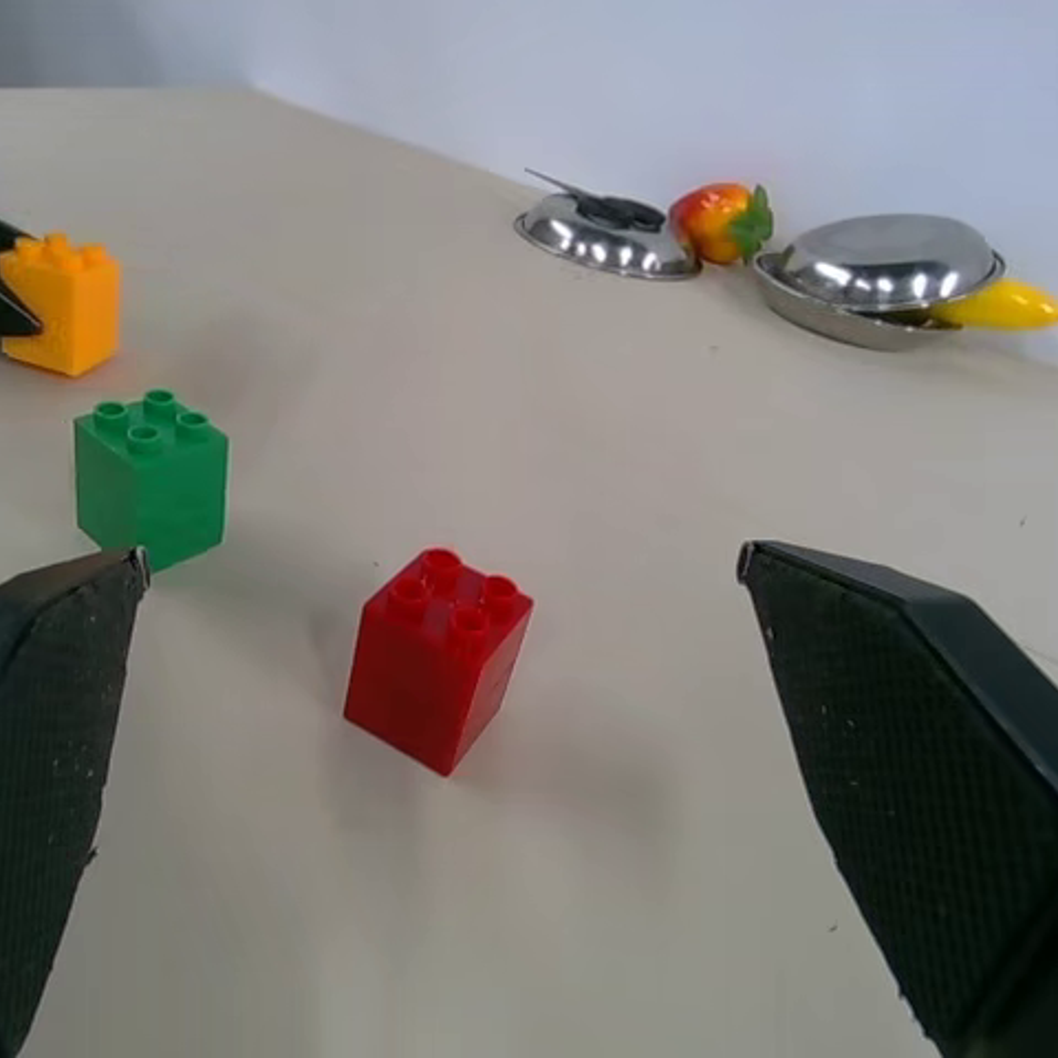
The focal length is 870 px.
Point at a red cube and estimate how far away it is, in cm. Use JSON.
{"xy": [446, 627], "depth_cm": 19.4}
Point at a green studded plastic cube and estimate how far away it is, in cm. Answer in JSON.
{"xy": [150, 457], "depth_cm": 22.7}
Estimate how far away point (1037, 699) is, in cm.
6.6
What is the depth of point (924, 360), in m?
0.54
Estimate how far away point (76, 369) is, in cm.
32.5
